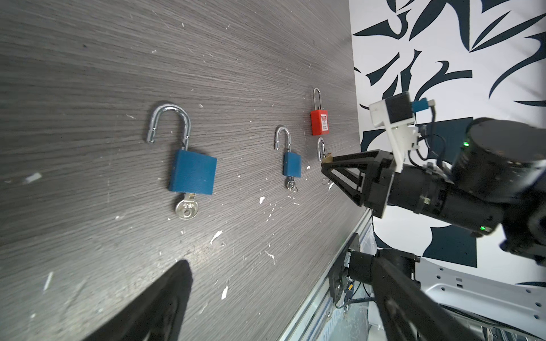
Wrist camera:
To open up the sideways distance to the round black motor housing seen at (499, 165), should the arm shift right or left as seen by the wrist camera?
Left
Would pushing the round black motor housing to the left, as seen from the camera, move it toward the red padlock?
Yes
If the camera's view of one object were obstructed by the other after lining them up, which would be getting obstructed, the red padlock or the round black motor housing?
The red padlock
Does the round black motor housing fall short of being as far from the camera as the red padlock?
Yes
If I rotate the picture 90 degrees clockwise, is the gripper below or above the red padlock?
Above
